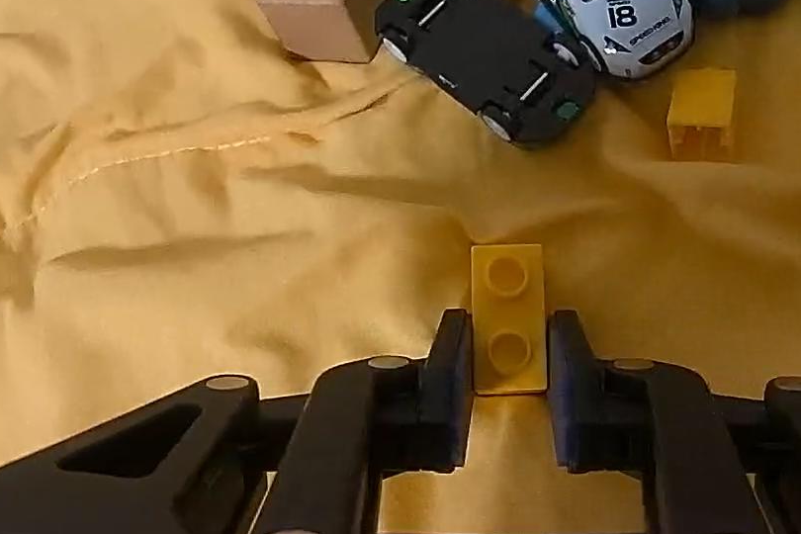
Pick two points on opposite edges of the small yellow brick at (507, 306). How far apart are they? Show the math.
Real size ≈ 3.1 cm
Endpoints: (505, 245), (511, 396)
Size in the image = √((511 - 505)² + (396 - 245)²) = 151 px
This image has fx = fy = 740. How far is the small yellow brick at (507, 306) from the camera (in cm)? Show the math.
Distance = focal length · real size / size in the image = 740 · 3.1 / 151 = 15.2 cm
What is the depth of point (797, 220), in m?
0.161
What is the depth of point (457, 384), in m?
0.113
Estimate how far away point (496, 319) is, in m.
0.146
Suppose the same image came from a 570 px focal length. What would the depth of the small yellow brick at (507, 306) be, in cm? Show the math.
Distance = focal length · real size / size in the image = 570 · 3.1 / 151 = 11.7 cm
